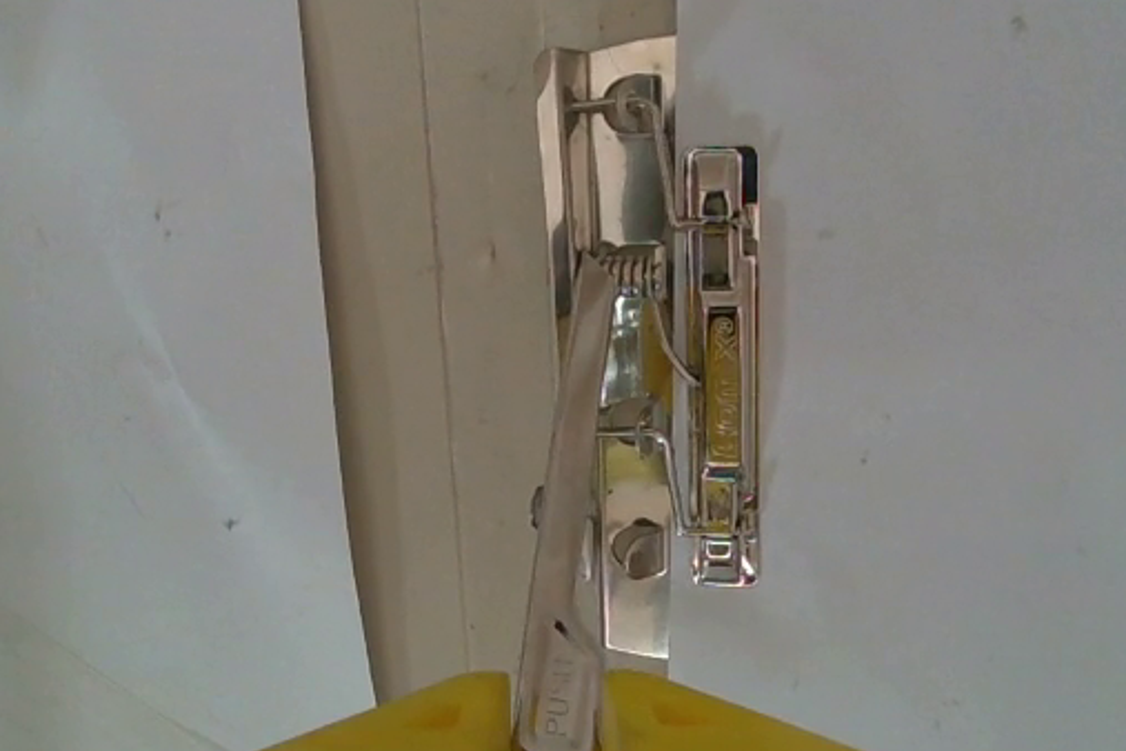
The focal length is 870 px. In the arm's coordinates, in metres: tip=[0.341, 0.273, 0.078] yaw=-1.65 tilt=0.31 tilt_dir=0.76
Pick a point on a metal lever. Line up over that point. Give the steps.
Metal lever: pixel (569, 483)
Where the gripper would land: (558, 712)
Error right in the picture ~ -0.003 m
Error up in the picture ~ 0.019 m
Picture right, in the arm's axes = (cos(yaw), sin(yaw)) = (cos(-1.65), sin(-1.65)) = (-0.079, -0.997)
Picture up, in the arm's axes = (-sin(yaw), cos(yaw)) = (0.997, -0.079)
Move = error right * picture right + error up * picture up = -0.003 * (-0.079, -0.997) + 0.019 * (0.997, -0.079) = (0.019, 0.001) m
Goal = tip + move = (0.341, 0.273) + (0.019, 0.001) = (0.360, 0.274) m
Length of the move = sqrt(0.019**2 + 0.001**2) = 0.019 m
Lined up before the move (within 0.02 m)? 0.019 < 0.02, so yes
